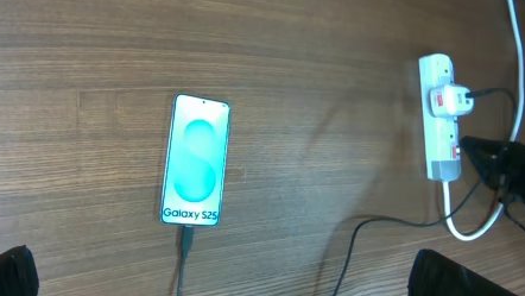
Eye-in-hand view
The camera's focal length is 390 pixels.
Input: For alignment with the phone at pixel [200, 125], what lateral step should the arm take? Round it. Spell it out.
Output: left: three centimetres
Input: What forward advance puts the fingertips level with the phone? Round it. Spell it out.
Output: thirty-three centimetres
